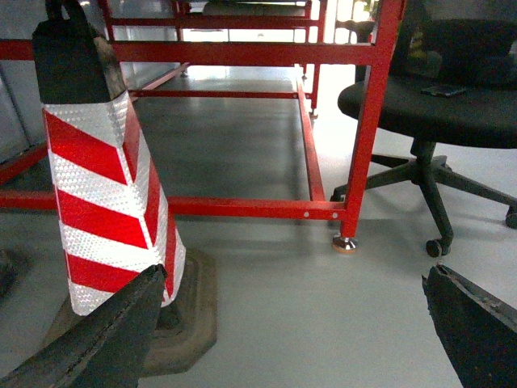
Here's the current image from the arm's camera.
| the red strip at 69,141 - width | 55mm |
| lens-to-red strip at 69,141 distance | 523mm |
